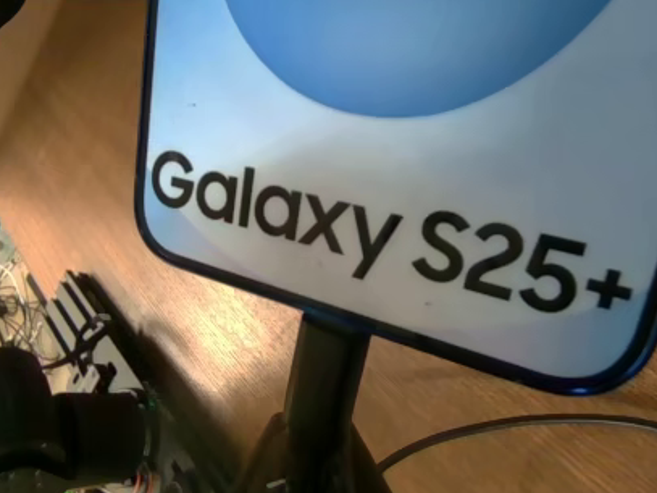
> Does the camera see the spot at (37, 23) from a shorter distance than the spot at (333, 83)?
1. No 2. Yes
1
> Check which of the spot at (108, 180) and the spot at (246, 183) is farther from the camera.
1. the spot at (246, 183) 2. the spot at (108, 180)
2
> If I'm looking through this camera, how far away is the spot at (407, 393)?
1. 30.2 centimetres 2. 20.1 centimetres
1
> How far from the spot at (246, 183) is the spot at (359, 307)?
2.3 centimetres
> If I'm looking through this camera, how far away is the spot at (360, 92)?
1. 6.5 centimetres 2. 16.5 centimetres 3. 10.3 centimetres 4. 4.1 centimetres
1
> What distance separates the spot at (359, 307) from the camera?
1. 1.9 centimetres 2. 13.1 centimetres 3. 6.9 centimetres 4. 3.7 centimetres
3
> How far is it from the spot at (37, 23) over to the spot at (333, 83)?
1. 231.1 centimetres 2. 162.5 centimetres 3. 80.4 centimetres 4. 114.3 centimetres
3
